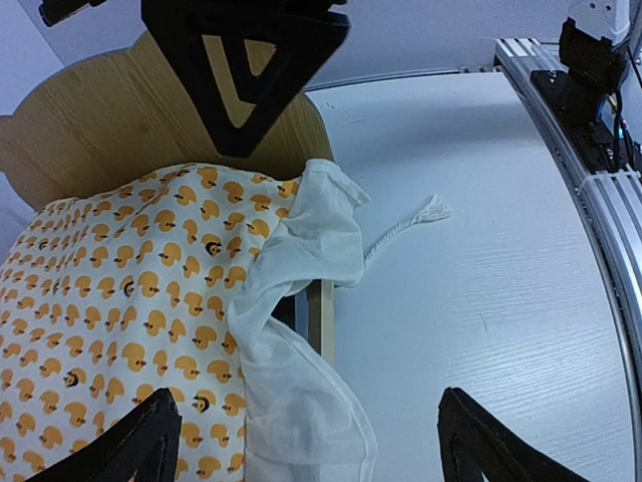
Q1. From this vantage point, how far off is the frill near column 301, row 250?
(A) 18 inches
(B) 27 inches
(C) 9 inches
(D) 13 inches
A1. C

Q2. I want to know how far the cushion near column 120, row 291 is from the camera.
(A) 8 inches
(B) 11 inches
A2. A

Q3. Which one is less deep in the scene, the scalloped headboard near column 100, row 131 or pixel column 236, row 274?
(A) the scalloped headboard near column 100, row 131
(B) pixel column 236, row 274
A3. B

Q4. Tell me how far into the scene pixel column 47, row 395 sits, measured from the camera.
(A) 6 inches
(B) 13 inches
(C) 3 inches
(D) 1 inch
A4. A

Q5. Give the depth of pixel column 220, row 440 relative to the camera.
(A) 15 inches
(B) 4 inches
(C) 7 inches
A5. C

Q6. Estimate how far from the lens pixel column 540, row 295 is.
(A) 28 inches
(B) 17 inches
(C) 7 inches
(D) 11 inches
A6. D

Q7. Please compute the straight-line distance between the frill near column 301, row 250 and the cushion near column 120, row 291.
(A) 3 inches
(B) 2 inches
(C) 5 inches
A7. C

